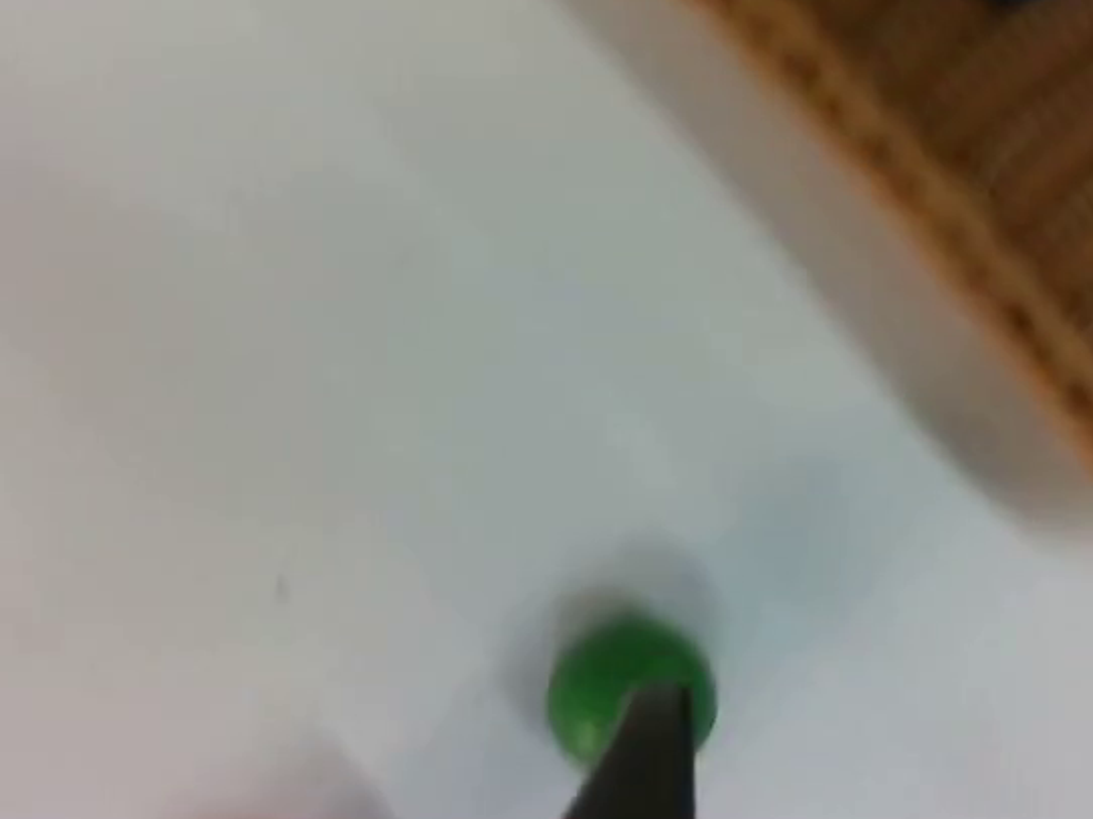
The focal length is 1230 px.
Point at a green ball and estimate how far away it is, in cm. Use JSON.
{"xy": [634, 650], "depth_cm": 31.8}
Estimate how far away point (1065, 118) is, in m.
0.33
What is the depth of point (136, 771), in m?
0.33
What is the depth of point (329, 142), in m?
0.33
